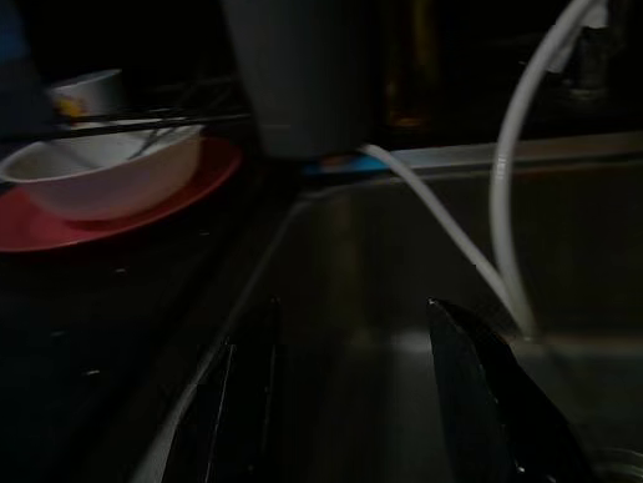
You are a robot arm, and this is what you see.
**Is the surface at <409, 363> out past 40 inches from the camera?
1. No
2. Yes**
1

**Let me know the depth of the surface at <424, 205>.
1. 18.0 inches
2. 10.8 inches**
1

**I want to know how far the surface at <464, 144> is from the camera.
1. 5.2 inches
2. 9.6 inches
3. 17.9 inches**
3

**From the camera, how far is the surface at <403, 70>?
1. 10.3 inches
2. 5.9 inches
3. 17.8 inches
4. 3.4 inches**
3

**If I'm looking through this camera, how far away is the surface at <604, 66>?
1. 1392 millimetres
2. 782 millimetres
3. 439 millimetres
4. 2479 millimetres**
3

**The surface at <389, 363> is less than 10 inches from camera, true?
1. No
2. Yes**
1

